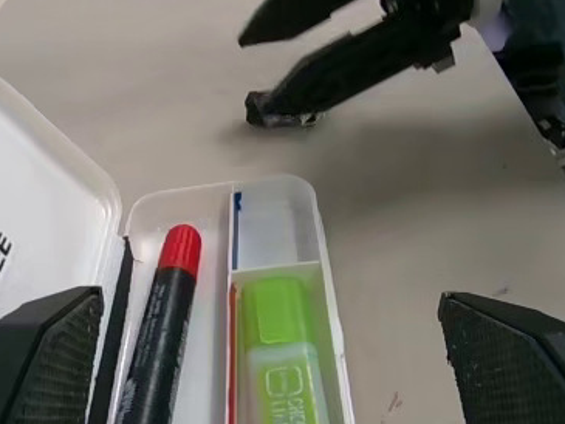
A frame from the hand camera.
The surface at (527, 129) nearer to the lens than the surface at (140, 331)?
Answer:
no
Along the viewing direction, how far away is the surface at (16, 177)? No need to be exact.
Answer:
9 inches
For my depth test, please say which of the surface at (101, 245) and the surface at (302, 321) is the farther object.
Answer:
the surface at (101, 245)
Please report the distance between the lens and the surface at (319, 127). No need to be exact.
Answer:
14 inches
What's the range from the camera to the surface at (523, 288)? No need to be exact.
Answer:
10 inches
